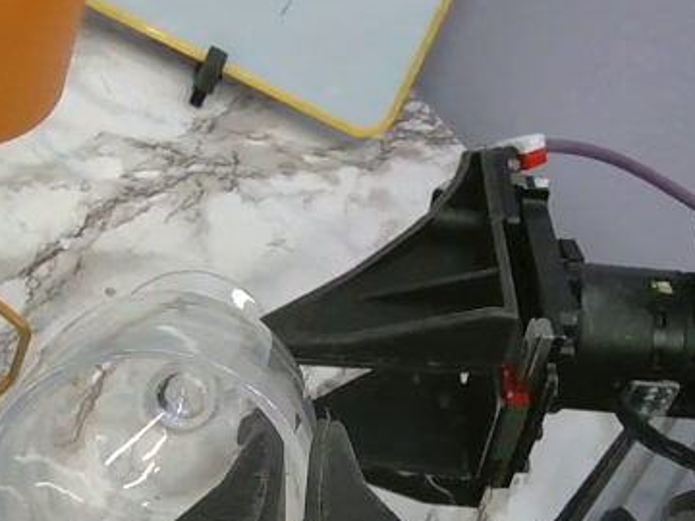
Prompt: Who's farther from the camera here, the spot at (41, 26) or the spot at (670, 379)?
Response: the spot at (670, 379)

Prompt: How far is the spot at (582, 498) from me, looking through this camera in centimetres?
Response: approximately 51.2 cm

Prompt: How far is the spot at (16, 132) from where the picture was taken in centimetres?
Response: approximately 22.6 cm

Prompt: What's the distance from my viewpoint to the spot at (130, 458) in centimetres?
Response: approximately 17.9 cm

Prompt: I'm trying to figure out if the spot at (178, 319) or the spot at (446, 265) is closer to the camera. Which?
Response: the spot at (178, 319)

